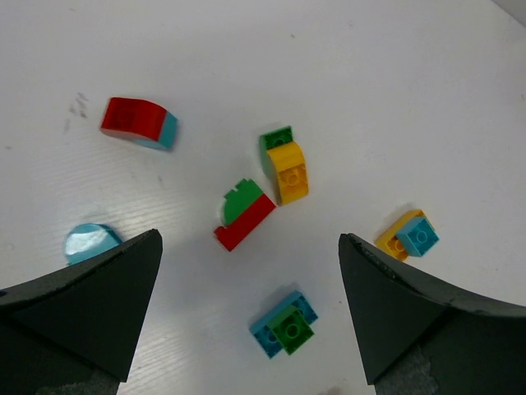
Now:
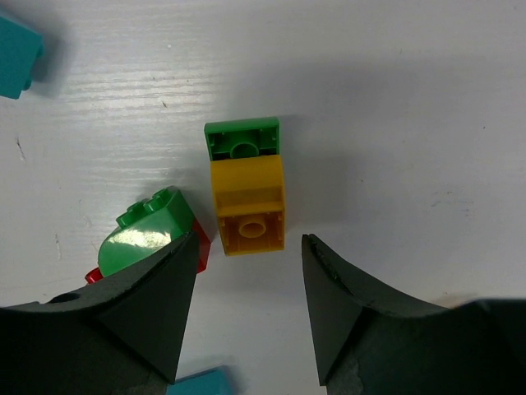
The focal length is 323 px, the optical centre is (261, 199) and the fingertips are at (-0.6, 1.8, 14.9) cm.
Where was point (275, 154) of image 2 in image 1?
[292, 141]
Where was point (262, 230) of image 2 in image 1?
[297, 179]
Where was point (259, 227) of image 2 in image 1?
[295, 178]
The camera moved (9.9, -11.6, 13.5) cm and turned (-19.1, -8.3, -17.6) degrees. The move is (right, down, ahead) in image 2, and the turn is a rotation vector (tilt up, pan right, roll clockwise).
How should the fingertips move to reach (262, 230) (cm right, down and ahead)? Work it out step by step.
Same point in image 1: (297, 179)
Lens distortion: small
With the camera's turn undone = (297, 179) rotated by (19.1, 8.3, 17.6) degrees = (372, 85)
Shift in y = 85 - 230 = -145 px
Pixels from centre = 85 - 199 = -114 px
Depth = (focal length · move down - pixels from centre · move ahead) / shift = (323 · (-11.6) - (-114) · 13.5) / (-145) = (-3746.8 - (-1539)) / (-145) = -2207.8 / (-145) = 15.2 cm
Right of the camera = (x - centre x) · depth / focal length = (262 - 261) · 15.2 / 323 = 0.0 cm
Down from the camera = (y - centre y) · depth / focal length = (230 - 199) · 15.2 / 323 = 1.5 cm
Offset = (right, down, depth) - fingertips = (0.0, 1.5, 15.2) - (-0.6, 1.8, 14.9) = (0.6, -0.3, 0.3) cm
Between the fingers? yes
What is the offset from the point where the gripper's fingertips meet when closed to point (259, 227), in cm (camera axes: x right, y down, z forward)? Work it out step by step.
Same point in image 1: (295, 178)
Lens distortion: small
With the camera's turn undone = (295, 178) rotated by (19.1, 8.3, 17.6) degrees = (371, 83)
Shift in y = 83 - 227 = -144 px
Pixels from centre = 83 - 199 = -116 px
Depth = (focal length · move down - pixels from centre · move ahead) / shift = (323 · (-11.6) - (-116) · 13.5) / (-144) = (-3746.8 - (-1566)) / (-144) = -2180.8 / (-144) = 15.1 cm
Right of the camera = (x - centre x) · depth / focal length = (259 - 261) · 15.1 / 323 = -0.1 cm
Down from the camera = (y - centre y) · depth / focal length = (227 - 199) · 15.1 / 323 = 1.3 cm
Offset = (right, down, depth) - fingertips = (-0.1, 1.3, 15.1) - (-0.6, 1.8, 14.9) = (0.5, -0.5, 0.2) cm
Between the fingers? yes
